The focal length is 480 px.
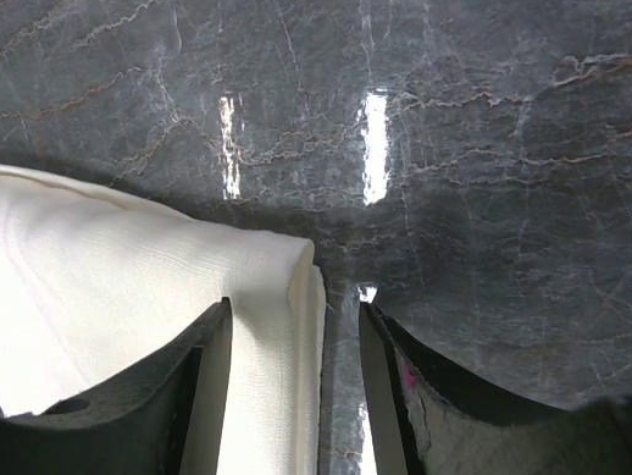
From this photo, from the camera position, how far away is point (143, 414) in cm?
6.8

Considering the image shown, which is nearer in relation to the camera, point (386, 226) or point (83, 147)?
point (386, 226)

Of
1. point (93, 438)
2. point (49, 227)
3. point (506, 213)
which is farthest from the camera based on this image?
point (49, 227)

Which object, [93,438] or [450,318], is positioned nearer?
[93,438]

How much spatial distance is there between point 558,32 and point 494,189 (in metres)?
0.04

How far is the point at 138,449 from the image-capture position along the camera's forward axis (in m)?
0.06

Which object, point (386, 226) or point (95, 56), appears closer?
point (386, 226)

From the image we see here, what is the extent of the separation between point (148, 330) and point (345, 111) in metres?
0.11

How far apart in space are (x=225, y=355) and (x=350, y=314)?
4.7cm

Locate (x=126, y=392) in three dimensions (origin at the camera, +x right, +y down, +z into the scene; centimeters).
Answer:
(-3.3, 2.7, 8.0)

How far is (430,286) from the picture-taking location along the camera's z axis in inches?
5.68

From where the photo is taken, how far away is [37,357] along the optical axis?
249 mm

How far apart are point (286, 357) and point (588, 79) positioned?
0.11m

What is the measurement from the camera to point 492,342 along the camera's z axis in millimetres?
140

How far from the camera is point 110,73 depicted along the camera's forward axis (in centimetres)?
17.9

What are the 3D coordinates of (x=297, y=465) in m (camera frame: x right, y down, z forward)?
(-0.007, 0.084, 0.174)

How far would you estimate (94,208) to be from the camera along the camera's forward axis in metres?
0.18

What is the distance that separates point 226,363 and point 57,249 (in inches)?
3.71

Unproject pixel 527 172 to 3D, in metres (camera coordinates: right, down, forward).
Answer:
(0.053, -0.016, 0.122)

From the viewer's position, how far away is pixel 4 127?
0.22m

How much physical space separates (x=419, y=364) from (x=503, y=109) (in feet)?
0.22

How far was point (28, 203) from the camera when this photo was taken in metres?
0.19

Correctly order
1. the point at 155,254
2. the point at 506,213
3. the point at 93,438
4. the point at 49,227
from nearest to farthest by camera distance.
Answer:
1. the point at 93,438
2. the point at 506,213
3. the point at 155,254
4. the point at 49,227
